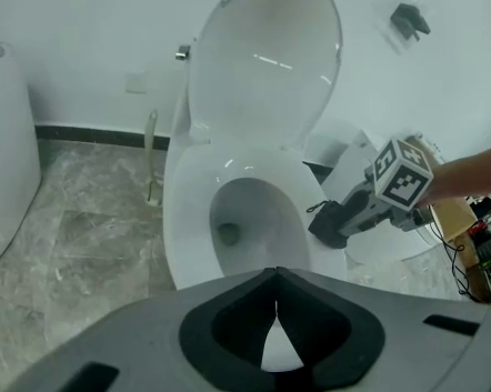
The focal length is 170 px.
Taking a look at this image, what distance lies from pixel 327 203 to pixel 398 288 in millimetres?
1176

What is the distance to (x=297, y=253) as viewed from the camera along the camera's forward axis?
1.217ft

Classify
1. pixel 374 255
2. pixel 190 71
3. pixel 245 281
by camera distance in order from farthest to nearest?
pixel 374 255
pixel 190 71
pixel 245 281

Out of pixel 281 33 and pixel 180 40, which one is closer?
pixel 281 33

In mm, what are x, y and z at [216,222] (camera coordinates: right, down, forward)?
(-94, 88, 558)

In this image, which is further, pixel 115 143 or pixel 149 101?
pixel 115 143

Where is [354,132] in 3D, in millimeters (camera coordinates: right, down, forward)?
(687, -402, 884)

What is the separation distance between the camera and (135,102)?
24.29 inches

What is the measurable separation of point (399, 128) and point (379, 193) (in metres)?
1.216

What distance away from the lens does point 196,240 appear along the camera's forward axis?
0.871ft

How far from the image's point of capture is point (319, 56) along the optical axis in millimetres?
296

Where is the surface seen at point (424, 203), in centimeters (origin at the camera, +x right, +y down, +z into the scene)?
(29.0, 1.8, 18.5)

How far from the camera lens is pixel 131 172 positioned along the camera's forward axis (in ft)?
2.371

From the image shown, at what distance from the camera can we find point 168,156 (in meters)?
0.361

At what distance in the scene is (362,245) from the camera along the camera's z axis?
73.7 cm

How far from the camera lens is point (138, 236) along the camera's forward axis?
588mm

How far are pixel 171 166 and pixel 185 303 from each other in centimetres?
31.6

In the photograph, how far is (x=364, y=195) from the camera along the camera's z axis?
0.874ft

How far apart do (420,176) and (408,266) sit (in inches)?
57.69

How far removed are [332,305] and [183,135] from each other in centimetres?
40.6

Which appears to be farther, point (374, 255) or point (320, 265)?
point (374, 255)

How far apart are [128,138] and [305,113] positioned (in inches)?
32.70

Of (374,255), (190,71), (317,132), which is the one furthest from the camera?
(317,132)
